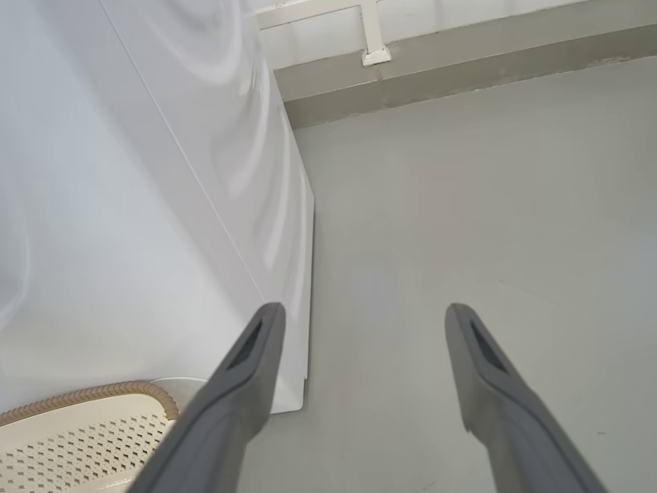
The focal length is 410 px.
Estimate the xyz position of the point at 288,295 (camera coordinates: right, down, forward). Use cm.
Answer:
(-4.8, 6.0, 49.6)

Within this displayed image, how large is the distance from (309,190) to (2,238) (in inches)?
20.64

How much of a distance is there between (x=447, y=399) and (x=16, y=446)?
0.461 metres

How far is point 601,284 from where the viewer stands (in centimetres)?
50.7

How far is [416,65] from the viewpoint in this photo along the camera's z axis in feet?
3.396

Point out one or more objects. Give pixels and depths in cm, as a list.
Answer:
- basket (37,466): 43.1 cm
- washing machine (111,159): 24.7 cm

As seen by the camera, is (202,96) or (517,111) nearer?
(202,96)

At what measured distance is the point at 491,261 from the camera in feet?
1.918

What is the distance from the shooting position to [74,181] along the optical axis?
257mm

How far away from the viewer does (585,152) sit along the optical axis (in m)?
0.711

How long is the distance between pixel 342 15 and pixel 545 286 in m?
0.920

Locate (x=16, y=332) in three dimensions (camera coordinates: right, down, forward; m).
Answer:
(-0.266, 0.074, 0.355)

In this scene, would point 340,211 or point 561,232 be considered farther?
point 340,211

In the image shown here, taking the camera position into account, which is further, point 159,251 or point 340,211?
point 340,211

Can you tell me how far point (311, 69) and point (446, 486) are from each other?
1.102m

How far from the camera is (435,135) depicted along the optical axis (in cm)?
89.2

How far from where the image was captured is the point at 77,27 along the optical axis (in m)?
0.219

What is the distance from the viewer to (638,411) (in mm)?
385
